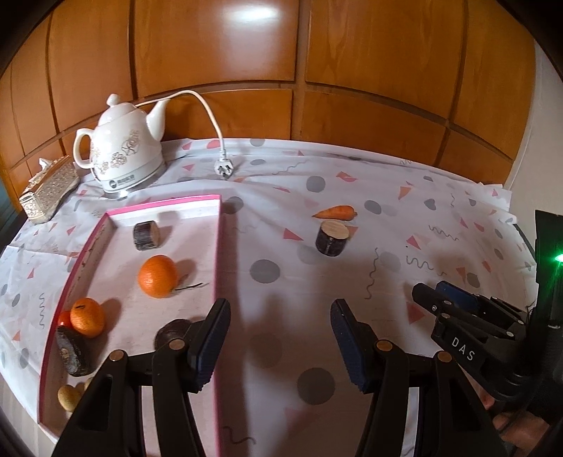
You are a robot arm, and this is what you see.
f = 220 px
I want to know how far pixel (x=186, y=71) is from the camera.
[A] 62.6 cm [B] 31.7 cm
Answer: [B]
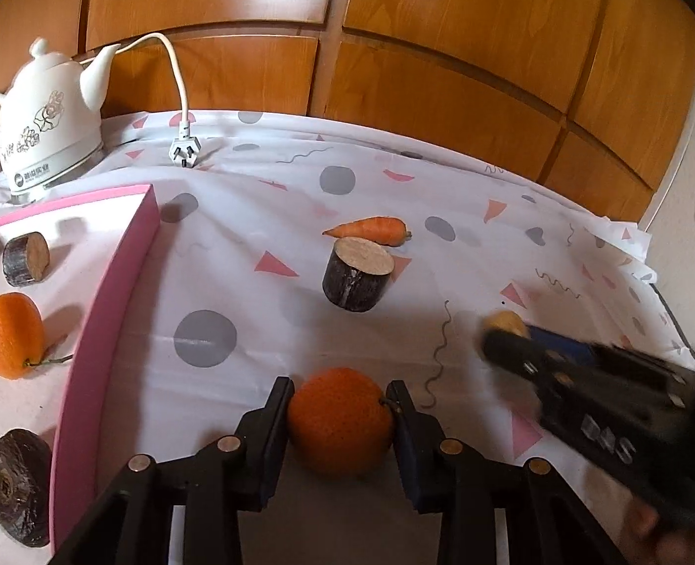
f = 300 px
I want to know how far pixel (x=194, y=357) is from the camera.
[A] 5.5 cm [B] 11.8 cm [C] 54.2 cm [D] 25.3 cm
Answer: [B]
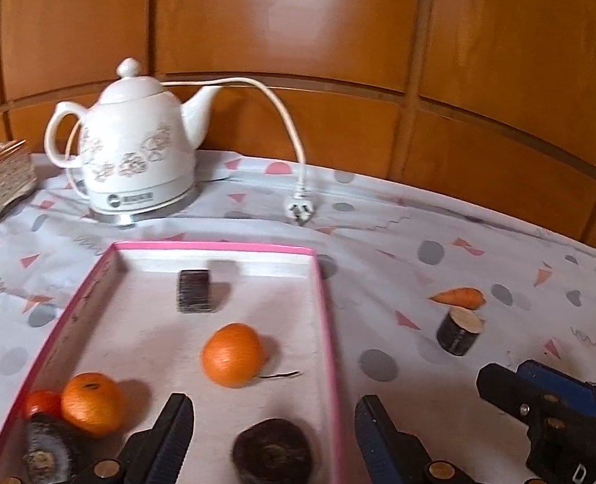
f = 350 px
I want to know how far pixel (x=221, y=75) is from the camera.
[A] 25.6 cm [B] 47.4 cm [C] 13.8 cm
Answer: [B]
